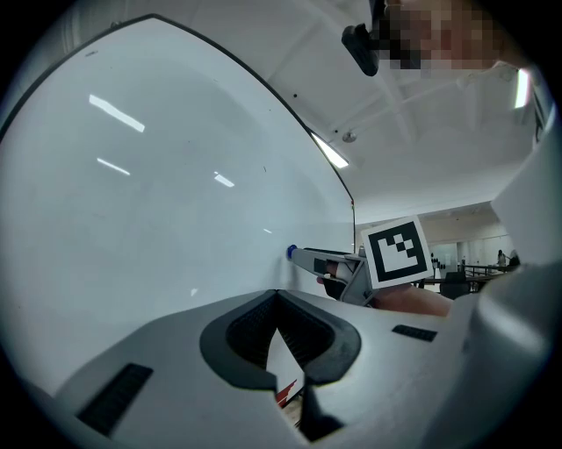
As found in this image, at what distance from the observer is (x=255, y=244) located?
0.654 ft

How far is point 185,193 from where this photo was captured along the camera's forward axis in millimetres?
128

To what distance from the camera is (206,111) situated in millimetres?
144

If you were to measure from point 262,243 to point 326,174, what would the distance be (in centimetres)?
39.9

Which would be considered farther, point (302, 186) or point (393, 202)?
point (393, 202)

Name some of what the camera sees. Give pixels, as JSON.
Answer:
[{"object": "magnet", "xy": [290, 253]}]

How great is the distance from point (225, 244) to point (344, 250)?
56.7 cm

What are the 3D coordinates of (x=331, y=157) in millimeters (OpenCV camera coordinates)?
(781, -1040, 1875)

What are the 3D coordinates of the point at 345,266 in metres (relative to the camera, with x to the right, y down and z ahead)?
(0.084, 0.056, 0.159)

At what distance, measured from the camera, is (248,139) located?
0.20m

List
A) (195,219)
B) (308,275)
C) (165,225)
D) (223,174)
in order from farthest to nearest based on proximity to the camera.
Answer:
(308,275) > (223,174) > (195,219) > (165,225)

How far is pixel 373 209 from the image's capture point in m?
2.59

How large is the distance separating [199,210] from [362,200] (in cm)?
338.1

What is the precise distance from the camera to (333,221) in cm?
48.2

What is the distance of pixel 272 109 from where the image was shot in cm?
26.1

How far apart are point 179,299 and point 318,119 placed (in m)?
2.87

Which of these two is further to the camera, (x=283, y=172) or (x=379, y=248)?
(x=283, y=172)

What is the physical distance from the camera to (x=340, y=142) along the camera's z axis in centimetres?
229.1
